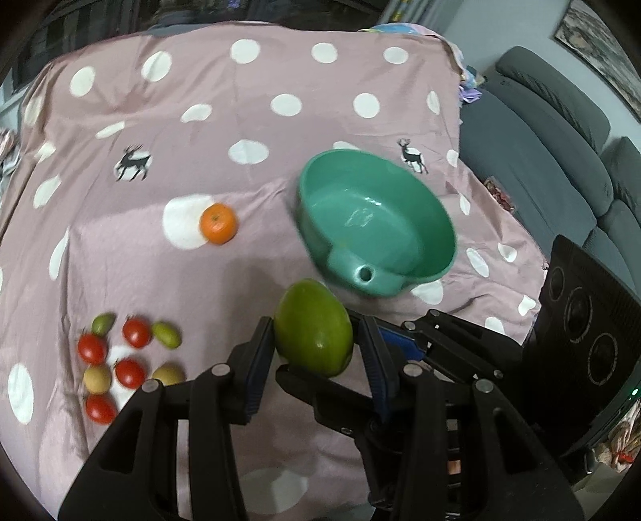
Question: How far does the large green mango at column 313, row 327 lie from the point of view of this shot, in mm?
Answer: 103 millimetres

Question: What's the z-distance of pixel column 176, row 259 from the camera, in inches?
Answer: 9.4 inches

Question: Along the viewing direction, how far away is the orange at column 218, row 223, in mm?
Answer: 243 millimetres

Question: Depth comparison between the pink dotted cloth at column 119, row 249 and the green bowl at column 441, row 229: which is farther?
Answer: the green bowl

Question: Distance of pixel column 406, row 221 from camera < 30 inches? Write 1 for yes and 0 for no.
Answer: 1

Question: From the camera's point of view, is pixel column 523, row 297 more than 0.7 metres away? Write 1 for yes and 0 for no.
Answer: 0

